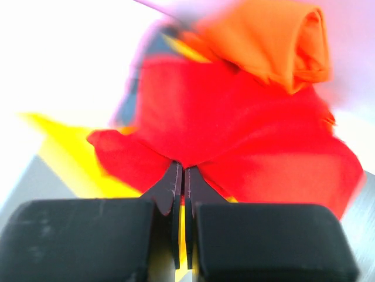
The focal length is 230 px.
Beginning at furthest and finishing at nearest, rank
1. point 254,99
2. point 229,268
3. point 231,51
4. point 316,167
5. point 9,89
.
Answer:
point 9,89 > point 231,51 > point 254,99 > point 316,167 > point 229,268

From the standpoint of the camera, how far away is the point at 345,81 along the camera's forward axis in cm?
25.9

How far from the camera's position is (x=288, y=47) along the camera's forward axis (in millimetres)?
184

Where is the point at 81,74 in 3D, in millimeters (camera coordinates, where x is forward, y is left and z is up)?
(347, 162, 100)

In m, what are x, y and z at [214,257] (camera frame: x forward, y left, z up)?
(0.030, -0.004, -0.015)

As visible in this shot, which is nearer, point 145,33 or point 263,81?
point 263,81

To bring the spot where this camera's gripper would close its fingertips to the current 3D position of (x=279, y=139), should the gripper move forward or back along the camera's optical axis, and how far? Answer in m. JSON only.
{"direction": "forward", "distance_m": 0.037}

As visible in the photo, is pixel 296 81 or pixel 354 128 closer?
pixel 296 81

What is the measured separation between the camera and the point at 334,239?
1.24 inches

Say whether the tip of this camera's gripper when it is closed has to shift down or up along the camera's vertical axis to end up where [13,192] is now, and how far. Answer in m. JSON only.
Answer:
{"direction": "down", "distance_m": 0.083}

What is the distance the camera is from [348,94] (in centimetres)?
27.6

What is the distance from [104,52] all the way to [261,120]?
0.864 ft

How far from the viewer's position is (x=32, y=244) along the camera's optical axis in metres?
0.031

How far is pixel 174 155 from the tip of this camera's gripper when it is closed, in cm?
1.4

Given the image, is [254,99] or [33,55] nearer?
[254,99]

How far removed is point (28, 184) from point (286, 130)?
1.527ft

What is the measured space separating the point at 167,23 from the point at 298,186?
28.8 cm

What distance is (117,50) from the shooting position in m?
0.334

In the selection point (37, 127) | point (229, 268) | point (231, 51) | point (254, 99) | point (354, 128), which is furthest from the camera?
point (37, 127)

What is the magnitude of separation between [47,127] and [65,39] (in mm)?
143

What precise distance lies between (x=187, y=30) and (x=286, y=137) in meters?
0.234

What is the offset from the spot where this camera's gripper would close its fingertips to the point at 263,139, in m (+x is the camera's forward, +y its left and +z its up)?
(0.034, -0.063, 0.019)

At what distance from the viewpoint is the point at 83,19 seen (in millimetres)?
366

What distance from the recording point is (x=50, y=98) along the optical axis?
1.187ft

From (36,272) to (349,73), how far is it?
0.303 m

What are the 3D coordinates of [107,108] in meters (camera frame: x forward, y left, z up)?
(0.335, 0.118, 0.046)

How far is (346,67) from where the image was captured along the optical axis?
24.0cm
